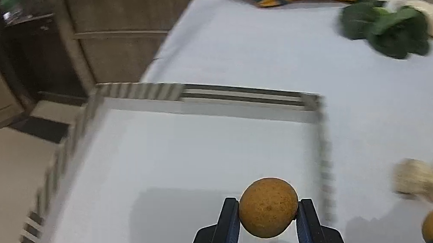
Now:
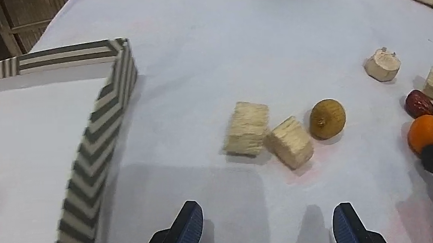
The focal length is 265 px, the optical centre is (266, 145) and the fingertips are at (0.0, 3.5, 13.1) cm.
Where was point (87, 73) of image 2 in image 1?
[262, 114]
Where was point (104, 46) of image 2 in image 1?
[295, 97]
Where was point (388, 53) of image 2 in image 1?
out of view
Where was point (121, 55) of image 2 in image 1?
[324, 110]
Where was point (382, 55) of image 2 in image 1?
out of view
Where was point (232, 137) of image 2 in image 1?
[409, 182]
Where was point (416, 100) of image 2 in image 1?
out of view
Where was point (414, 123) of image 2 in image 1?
out of view
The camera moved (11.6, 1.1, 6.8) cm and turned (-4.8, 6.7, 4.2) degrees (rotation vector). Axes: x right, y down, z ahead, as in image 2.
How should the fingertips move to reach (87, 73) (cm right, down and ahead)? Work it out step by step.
Same point in image 1: (262, 114)
Lens distortion: too large to triangulate
Estimated depth ≈ 17.9 cm
Right of the camera ≈ -15.0 cm
Down from the camera ≈ -6.0 cm
From the fingertips = (right, down, depth) - fingertips = (-15.0, -6.0, 17.9) - (0.0, 3.5, 13.1) = (-15.0, -9.5, 4.8) cm
Would closing now pinch that exact spot? no
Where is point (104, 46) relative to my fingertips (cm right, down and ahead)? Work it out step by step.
Same point in image 1: (295, 97)
Lens distortion: too large to triangulate
Estimated depth ≈ 16.4 cm
Right of the camera ≈ -12.4 cm
Down from the camera ≈ -7.5 cm
From the fingertips = (right, down, depth) - fingertips = (-12.4, -7.5, 16.4) - (0.0, 3.5, 13.1) = (-12.4, -11.0, 3.3) cm
Would closing now pinch that exact spot? no
